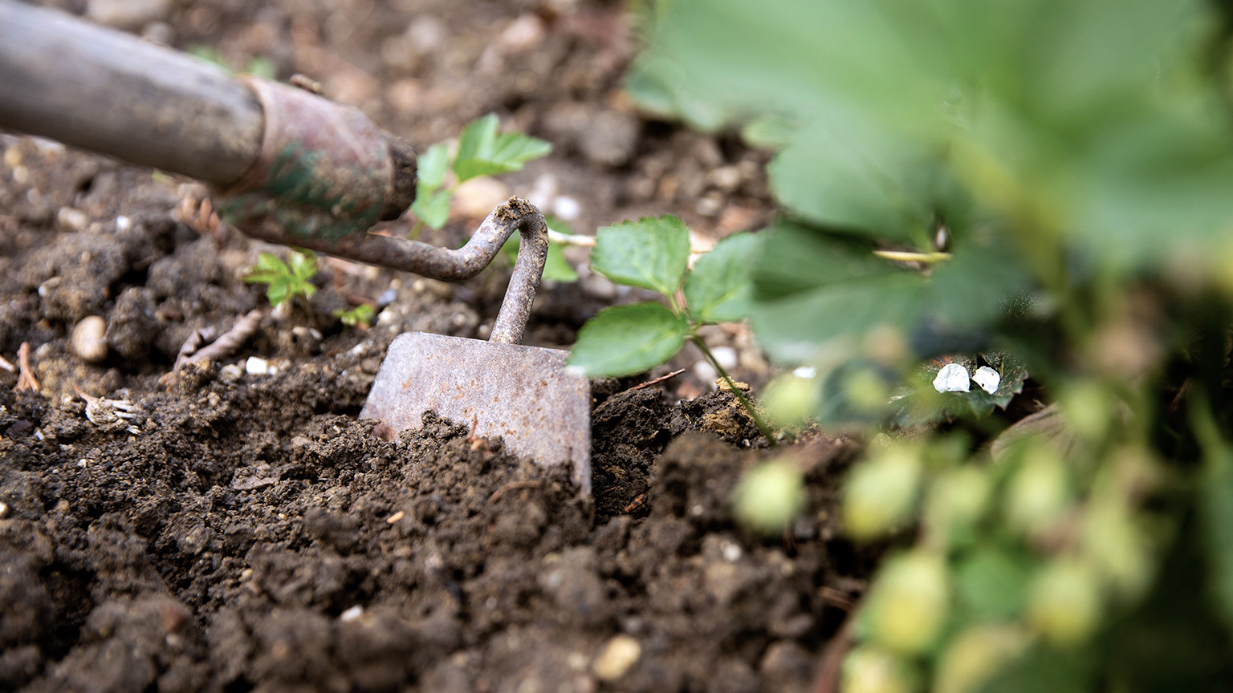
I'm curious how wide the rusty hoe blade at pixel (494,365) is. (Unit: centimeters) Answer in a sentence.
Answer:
The real width of the rusty hoe blade at pixel (494,365) is roughly 10.7 cm.
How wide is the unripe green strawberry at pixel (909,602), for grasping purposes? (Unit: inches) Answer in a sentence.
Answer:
A gripper closing on the unripe green strawberry at pixel (909,602) needs an opening of about 0.9 in.
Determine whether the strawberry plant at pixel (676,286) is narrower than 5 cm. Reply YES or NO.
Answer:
NO
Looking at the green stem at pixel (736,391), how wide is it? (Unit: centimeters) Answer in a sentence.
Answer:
Side to side, the width of the green stem at pixel (736,391) is about 0.3 cm.
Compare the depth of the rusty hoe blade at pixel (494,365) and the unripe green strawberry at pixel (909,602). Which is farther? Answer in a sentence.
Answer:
Of the pair the rusty hoe blade at pixel (494,365) and the unripe green strawberry at pixel (909,602), the one farther out is the rusty hoe blade.
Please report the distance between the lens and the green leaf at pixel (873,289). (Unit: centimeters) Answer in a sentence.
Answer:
In camera coordinates, the green leaf at pixel (873,289) has a depth of 32.9 cm.
